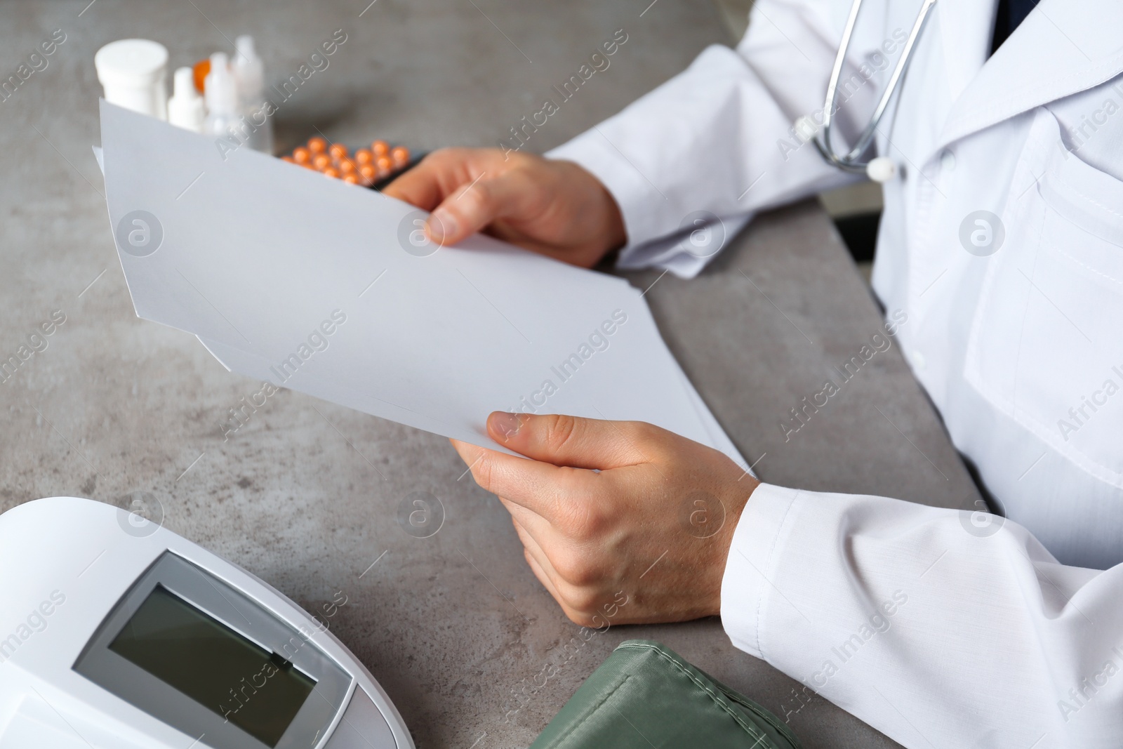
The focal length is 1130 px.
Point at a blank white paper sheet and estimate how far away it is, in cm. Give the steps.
Pixel: (375, 294)
Endpoints: (106, 196), (744, 460)
Size in the image = sqrt((744 - 106)^2 + (460 - 196)^2) = 690 px
Physical size ≈ 30.5 cm
Depth = focal length * physical size / size in the image = 1130 * 30.5 / 690 = 49.9 cm
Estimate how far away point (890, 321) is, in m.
0.618
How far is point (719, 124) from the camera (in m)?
0.649
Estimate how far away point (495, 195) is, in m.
0.574
